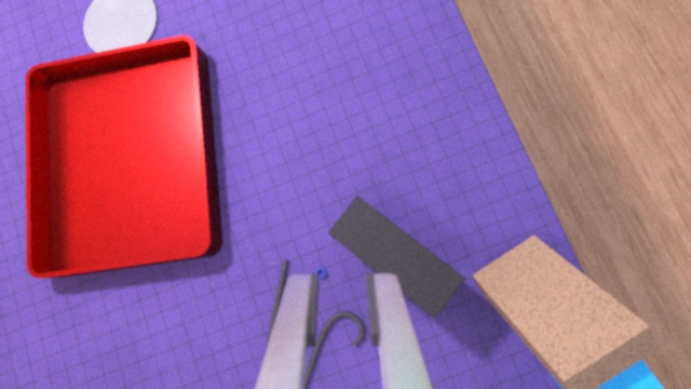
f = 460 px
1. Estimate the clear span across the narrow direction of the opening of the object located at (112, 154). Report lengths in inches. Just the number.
7.7
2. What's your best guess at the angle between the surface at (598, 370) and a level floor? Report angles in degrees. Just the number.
38
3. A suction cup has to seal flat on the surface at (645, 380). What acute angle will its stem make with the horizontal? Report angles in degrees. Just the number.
90
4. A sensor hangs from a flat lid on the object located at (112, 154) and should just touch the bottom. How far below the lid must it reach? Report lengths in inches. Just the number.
1.1
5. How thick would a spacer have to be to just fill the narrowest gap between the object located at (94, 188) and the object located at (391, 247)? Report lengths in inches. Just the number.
5.0
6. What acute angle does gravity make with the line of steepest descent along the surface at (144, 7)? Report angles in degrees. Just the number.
90
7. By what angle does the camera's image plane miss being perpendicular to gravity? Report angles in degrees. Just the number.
12
